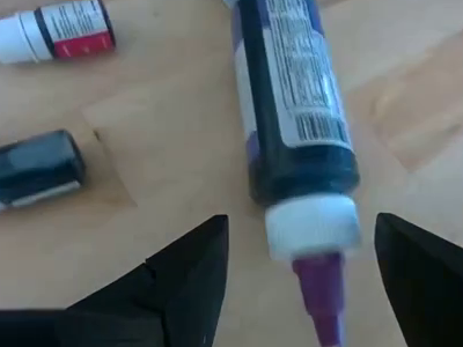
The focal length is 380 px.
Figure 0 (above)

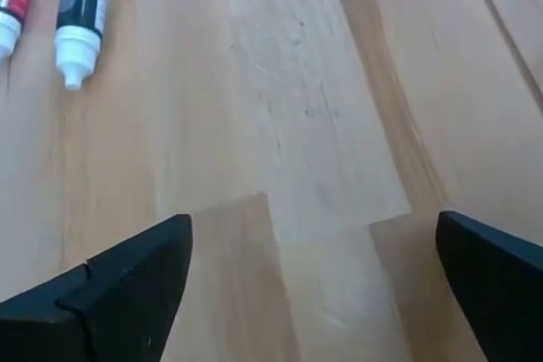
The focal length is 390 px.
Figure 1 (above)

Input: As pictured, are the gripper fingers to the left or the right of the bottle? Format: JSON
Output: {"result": "right"}
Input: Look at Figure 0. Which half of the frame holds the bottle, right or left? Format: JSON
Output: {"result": "right"}
